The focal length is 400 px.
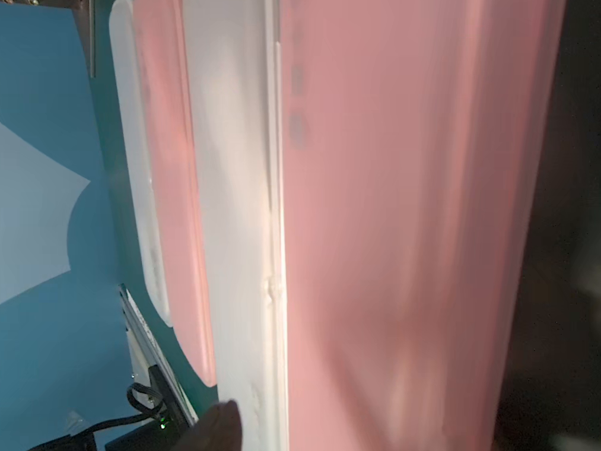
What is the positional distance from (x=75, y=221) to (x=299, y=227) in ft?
1.98

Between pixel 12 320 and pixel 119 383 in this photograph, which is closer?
pixel 12 320

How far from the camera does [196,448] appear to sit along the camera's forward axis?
8.0 centimetres

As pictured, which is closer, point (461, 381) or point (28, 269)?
point (461, 381)

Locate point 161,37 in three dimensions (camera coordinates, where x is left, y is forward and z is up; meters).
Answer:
(0.067, 0.198, 0.086)

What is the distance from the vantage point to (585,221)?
0.07 meters

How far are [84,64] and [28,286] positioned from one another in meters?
0.30

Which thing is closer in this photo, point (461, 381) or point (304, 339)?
point (461, 381)

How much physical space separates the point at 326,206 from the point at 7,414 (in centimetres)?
74.4

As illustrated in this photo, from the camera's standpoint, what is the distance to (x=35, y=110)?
56.3 cm

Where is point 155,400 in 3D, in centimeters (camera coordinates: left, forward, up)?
(15.0, 45.4, -17.1)

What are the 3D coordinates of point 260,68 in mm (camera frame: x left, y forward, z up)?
(12, 121, 45)

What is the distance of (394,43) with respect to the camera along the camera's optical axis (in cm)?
6.9

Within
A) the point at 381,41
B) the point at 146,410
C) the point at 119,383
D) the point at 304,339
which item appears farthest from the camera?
the point at 119,383

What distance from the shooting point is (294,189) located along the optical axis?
0.11 m

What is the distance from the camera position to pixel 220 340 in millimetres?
206

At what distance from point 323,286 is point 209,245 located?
10.1 centimetres

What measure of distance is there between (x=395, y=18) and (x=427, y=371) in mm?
61

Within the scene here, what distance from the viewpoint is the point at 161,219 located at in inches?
10.10

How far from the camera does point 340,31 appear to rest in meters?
0.08

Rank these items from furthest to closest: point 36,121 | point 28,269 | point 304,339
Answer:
point 28,269 > point 36,121 > point 304,339

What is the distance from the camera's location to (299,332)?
124 mm
